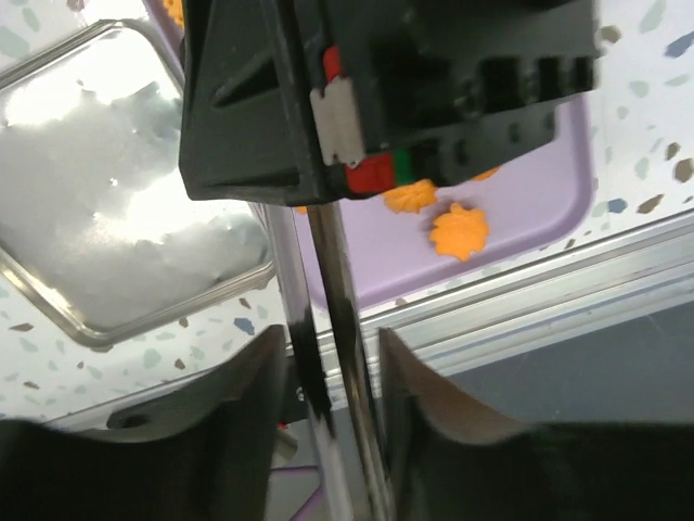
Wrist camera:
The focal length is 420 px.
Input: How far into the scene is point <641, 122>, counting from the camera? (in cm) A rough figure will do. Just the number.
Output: 28
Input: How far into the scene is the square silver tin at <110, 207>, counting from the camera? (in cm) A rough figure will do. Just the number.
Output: 29
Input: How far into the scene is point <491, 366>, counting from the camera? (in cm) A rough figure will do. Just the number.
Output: 39
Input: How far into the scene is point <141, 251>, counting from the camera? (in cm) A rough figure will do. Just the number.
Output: 31
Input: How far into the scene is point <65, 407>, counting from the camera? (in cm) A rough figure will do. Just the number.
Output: 39
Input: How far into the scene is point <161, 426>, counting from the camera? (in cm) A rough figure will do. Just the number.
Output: 7
